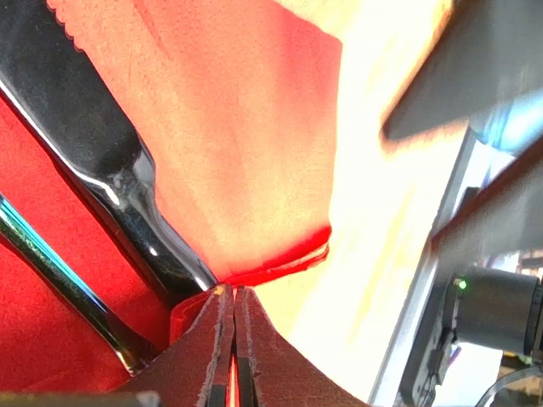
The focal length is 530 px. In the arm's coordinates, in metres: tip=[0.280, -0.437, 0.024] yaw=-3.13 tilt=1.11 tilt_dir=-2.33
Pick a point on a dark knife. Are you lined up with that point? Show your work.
Dark knife: at (43, 72)
Going straight down, the gripper lands at: (199, 292)
Offset right in the image: about -0.052 m
Offset up in the image: about 0.058 m
Image right, in the arm's axes = (cos(yaw), sin(yaw)) = (cos(-3.13), sin(-3.13)) = (-1.000, -0.012)
Image up, in the arm's axes = (-sin(yaw), cos(yaw)) = (0.012, -1.000)
Move = offset right * image right + offset up * image up = -0.052 * (-1.000, -0.012) + 0.058 * (0.012, -1.000) = (0.053, -0.057) m
Target = tip + move = (0.280, -0.437) + (0.053, -0.057) = (0.333, -0.494) m
Distance to move = sqrt(0.053^2 + (-0.057)^2) = 0.078 m
Lined up (within 0.02 m)? 0.078 >= 0.02, so no
